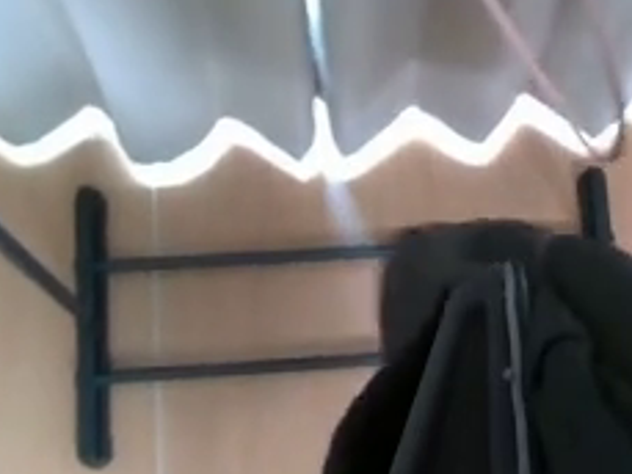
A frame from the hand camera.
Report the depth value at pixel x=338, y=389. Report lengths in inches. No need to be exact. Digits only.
52
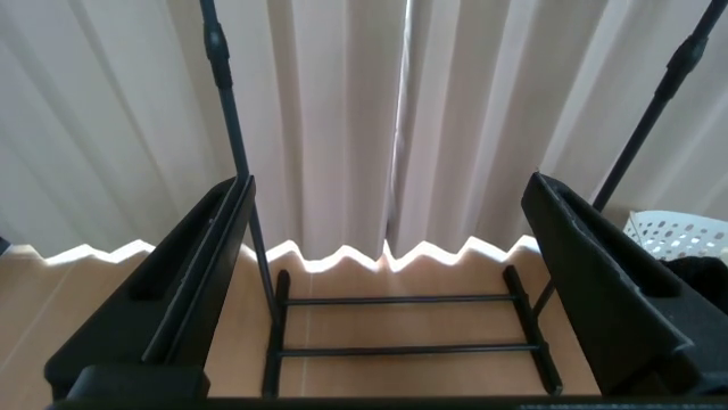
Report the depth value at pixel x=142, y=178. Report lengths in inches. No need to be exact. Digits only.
42
